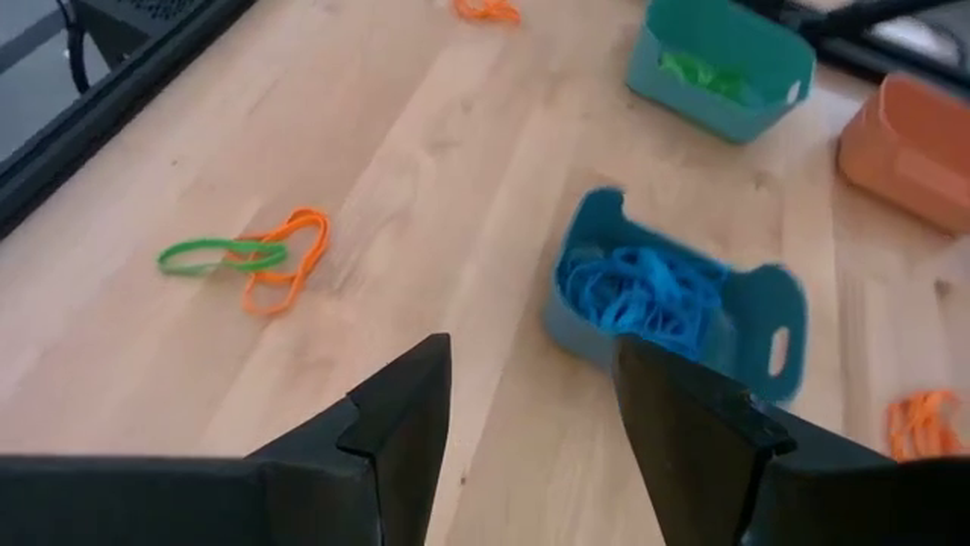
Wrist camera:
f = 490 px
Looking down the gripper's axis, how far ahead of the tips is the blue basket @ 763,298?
20.6 cm
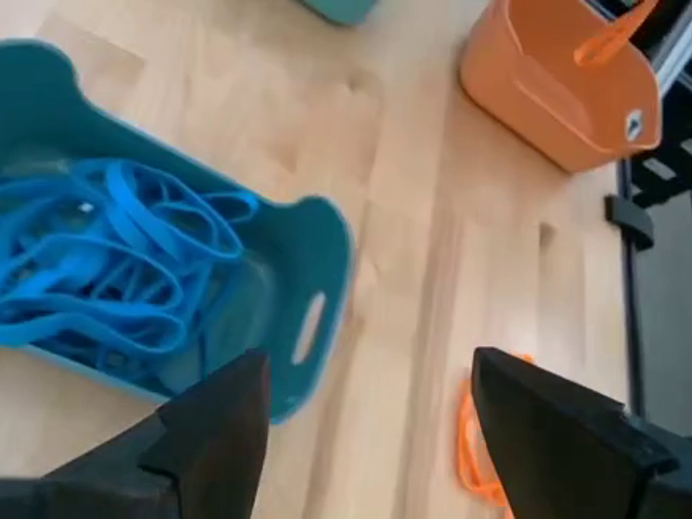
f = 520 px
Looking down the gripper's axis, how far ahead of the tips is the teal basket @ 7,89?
10.3 cm
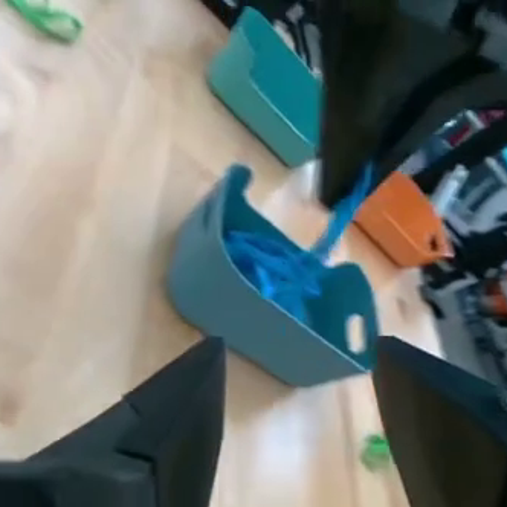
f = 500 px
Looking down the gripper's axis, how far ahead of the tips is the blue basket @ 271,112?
40.7 cm
